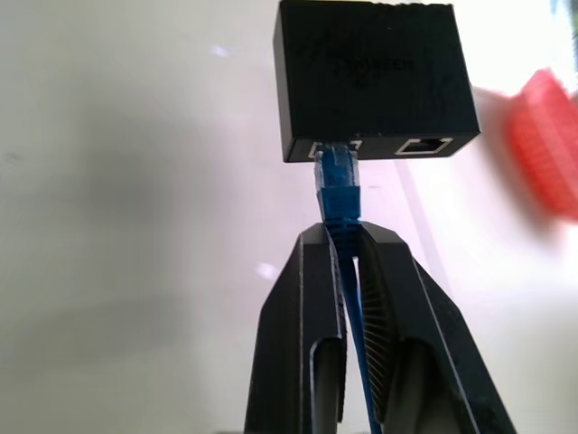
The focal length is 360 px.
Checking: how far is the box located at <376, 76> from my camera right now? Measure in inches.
~3.8 inches
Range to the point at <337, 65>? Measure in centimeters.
~9.6 centimeters
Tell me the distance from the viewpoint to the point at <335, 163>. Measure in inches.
~3.8 inches
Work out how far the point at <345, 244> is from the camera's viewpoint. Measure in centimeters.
~9.3 centimeters
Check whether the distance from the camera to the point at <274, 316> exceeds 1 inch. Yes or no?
yes
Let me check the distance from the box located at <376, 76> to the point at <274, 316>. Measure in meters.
~0.069 meters
